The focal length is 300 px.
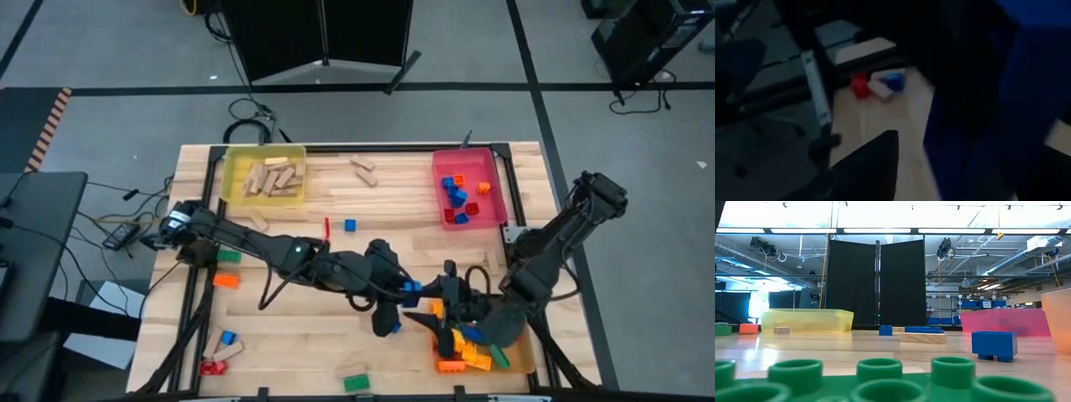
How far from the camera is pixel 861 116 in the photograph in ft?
1.937

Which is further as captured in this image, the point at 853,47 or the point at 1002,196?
the point at 853,47

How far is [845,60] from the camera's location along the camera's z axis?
2.448 ft

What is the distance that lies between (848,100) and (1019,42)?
598 mm

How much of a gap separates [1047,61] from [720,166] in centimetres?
232.1

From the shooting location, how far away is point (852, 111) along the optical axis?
0.608m

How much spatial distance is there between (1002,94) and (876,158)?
38 millimetres

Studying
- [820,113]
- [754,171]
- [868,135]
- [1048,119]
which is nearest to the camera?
[1048,119]

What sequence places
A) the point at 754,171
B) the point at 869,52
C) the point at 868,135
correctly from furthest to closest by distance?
the point at 754,171, the point at 869,52, the point at 868,135

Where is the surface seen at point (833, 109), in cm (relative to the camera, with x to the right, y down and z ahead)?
(-11.9, 1.8, 63.4)

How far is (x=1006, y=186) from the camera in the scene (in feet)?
0.270

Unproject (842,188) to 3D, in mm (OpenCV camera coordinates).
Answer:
(-11, 19, 66)

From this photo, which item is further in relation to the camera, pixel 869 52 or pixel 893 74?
pixel 869 52

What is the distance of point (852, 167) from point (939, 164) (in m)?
0.032

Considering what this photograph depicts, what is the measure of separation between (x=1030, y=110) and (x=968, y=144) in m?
0.019

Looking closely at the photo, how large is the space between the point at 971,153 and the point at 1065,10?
40 millimetres

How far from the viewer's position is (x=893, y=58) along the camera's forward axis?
0.682m

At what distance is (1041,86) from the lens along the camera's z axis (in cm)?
6.3

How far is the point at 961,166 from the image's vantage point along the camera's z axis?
80mm

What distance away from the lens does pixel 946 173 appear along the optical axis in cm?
9.1

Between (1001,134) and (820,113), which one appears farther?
(820,113)

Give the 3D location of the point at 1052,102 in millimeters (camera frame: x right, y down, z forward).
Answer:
(37, 1, 65)

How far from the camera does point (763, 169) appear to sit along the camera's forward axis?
1902mm
